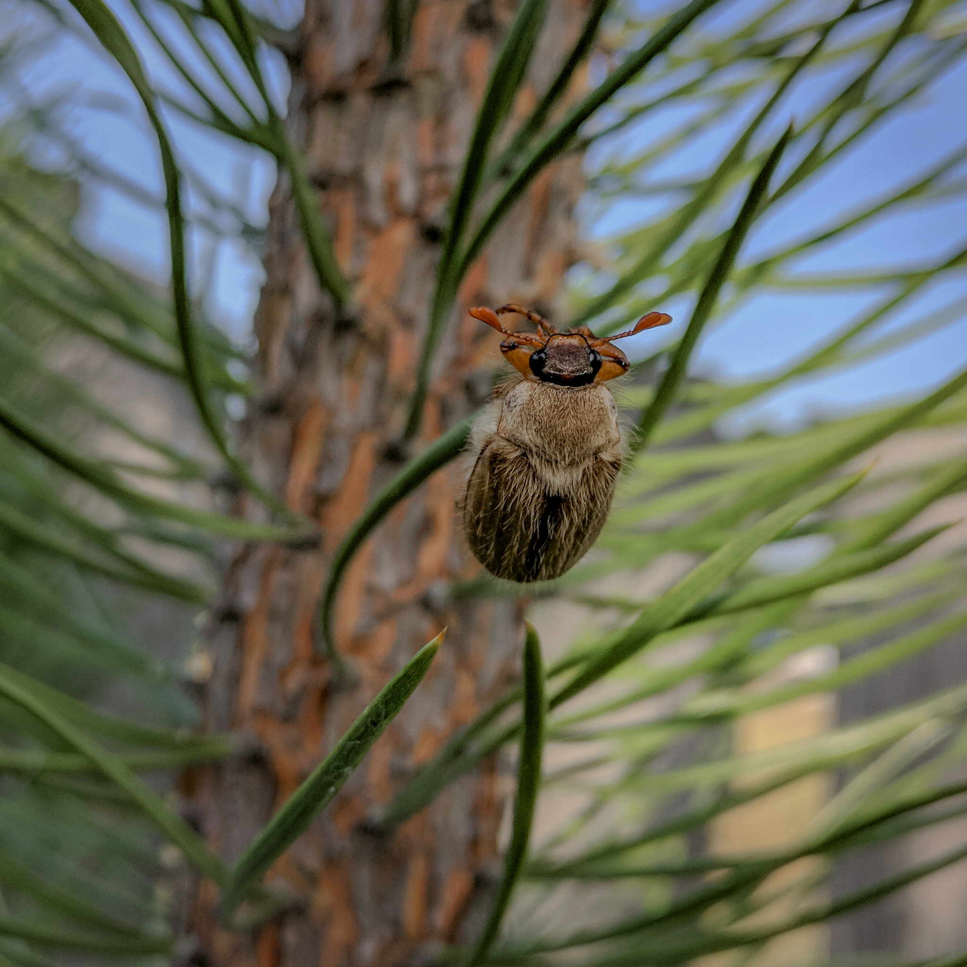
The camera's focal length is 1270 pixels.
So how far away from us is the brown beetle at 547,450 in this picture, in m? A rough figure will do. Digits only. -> 0.08
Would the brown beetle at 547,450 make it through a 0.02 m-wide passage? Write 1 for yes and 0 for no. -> 1
